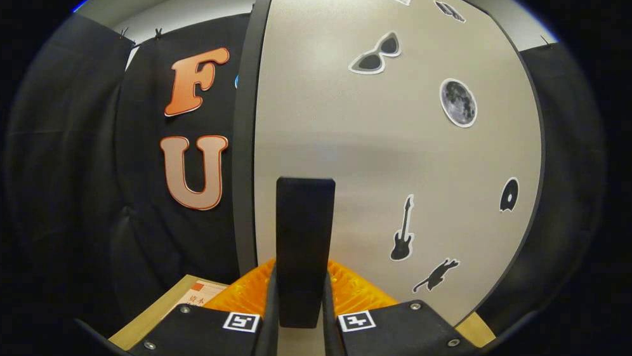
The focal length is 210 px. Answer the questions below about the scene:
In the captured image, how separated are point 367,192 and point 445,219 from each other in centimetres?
7.8

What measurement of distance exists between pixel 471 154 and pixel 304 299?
7.06 inches

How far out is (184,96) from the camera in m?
0.590

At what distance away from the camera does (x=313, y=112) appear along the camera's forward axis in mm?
134

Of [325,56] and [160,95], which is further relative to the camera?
[160,95]

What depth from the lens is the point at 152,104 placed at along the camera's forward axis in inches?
23.19

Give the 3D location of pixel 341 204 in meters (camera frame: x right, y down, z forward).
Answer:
(0.018, 0.021, 0.144)

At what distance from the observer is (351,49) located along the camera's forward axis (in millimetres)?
127

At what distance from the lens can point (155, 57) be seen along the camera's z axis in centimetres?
56.5

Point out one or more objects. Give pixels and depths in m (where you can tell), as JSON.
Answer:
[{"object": "shoe cabinet", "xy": [385, 147], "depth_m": 0.138}, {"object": "printed paper sheet", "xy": [202, 294], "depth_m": 0.413}, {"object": "light wooden tabletop", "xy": [144, 326]}]

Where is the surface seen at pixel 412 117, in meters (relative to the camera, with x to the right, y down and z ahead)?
(0.071, -0.050, 0.135)

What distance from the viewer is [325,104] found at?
5.26 inches

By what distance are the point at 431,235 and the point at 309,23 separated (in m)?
0.224

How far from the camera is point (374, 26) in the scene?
123 mm

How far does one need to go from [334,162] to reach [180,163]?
2.230 ft

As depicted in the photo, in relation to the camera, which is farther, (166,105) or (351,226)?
(166,105)

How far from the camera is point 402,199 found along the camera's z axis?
0.472 ft

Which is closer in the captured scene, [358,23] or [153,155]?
[358,23]
